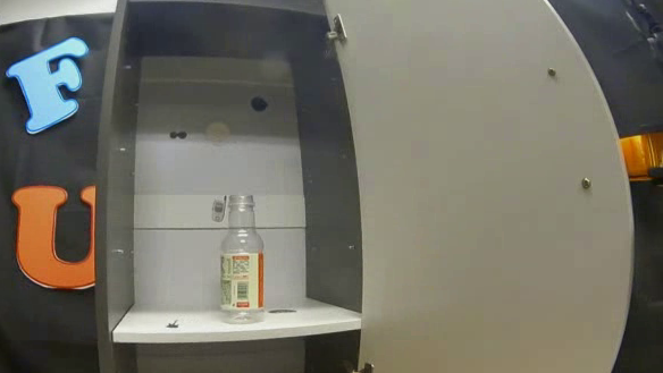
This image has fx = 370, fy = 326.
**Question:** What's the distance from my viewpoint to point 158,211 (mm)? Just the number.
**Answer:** 615

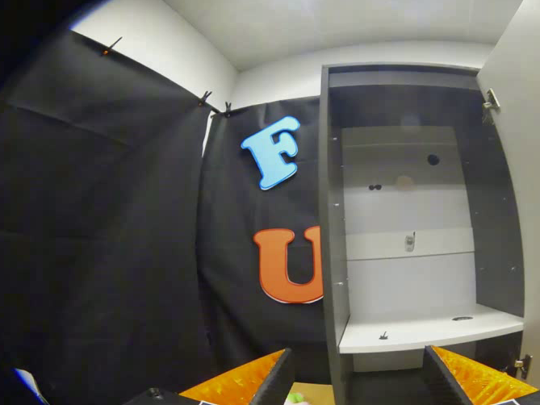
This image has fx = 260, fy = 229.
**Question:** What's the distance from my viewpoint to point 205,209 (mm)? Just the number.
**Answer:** 1023

